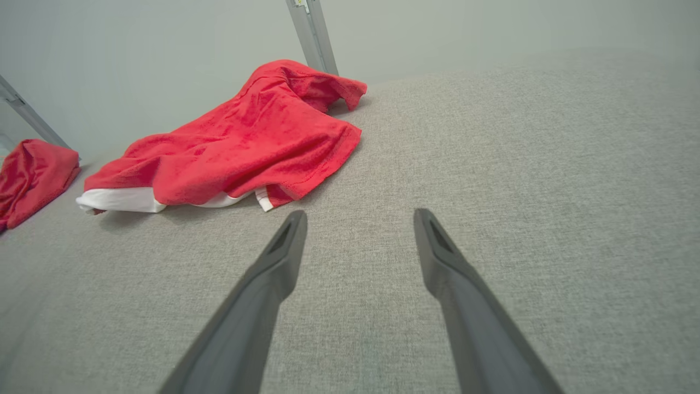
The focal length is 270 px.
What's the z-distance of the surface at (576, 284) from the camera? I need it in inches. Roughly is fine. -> Somewhere near 6 in.
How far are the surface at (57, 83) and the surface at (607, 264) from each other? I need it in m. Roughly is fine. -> About 1.30 m apart.
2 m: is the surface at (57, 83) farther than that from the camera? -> no
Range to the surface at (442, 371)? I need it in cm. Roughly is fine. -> The surface at (442, 371) sits about 13 cm away.
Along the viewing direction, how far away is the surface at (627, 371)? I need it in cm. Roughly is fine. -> The camera is 11 cm from the surface at (627, 371).
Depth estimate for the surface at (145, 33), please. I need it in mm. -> The camera is 685 mm from the surface at (145, 33).
